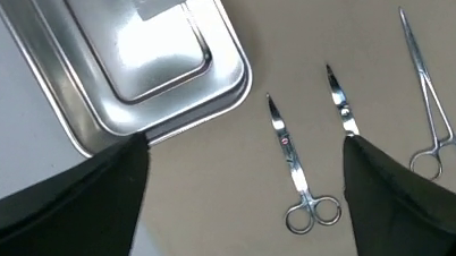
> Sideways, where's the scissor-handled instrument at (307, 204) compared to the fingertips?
Right: 4.5 centimetres
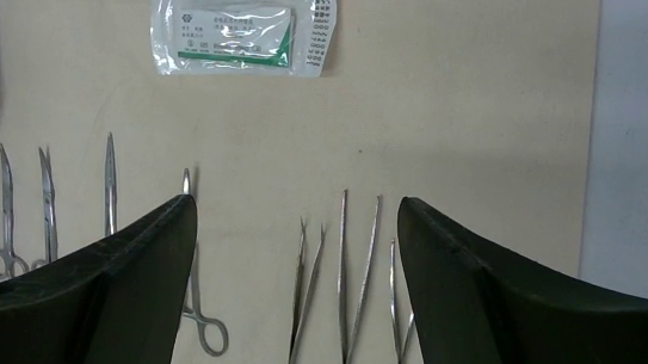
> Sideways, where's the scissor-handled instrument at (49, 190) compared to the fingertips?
Left: 20.7 centimetres
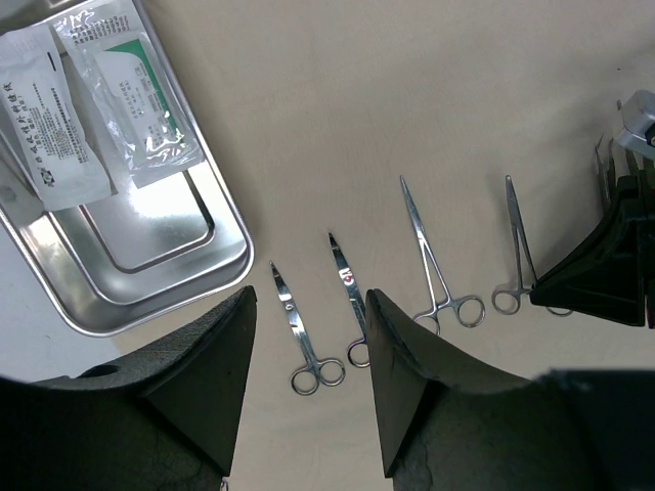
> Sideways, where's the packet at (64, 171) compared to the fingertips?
Left: 20.1 centimetres
